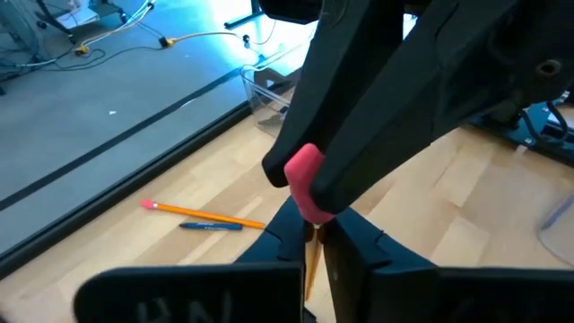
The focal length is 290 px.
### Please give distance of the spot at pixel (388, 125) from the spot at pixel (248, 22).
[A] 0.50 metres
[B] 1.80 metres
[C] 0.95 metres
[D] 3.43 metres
D

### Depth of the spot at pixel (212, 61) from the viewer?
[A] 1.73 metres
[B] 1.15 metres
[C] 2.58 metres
C

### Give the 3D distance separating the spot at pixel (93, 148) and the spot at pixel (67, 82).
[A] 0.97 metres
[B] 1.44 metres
A

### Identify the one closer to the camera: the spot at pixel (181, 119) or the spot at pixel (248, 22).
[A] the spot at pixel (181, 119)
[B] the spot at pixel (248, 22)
A

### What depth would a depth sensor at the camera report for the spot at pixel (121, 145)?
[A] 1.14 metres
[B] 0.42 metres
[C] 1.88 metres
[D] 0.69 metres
C

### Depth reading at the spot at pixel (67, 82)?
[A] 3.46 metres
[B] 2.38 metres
B

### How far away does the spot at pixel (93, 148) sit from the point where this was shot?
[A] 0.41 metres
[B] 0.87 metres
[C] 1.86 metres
C

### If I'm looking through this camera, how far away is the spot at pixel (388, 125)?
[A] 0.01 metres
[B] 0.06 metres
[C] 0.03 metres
B

